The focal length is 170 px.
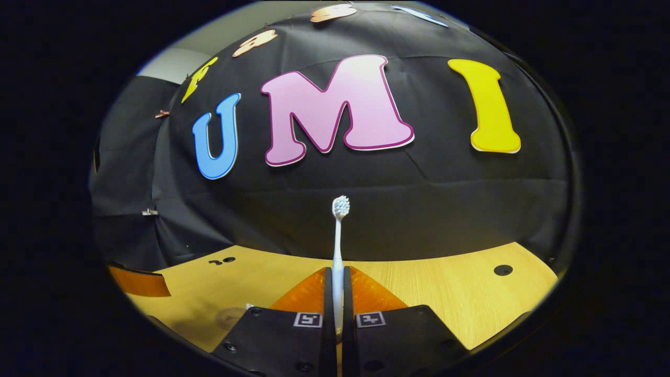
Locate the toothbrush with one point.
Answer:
(338, 246)

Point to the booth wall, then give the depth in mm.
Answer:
(445,199), 309 mm

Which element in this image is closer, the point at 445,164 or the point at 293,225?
the point at 445,164

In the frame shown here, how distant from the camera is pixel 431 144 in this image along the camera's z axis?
0.291m

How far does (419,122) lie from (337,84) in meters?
0.200

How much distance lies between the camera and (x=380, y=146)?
0.318 m

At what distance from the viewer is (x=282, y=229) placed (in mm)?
476

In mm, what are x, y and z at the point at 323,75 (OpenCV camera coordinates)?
(-28, -309, 300)

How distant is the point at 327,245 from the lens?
17.55 inches

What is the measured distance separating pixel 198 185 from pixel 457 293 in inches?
36.16

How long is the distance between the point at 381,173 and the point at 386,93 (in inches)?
7.76

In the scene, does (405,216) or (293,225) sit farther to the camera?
(293,225)

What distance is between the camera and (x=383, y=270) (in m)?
0.355

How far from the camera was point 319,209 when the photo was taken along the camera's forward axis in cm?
40.5

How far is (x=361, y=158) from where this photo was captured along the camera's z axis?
0.336m

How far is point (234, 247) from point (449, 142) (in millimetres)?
864

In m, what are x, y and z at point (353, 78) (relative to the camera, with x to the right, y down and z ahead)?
(0.039, -0.284, 0.287)

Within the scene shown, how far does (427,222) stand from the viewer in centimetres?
33.4

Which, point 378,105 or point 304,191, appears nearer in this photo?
point 378,105
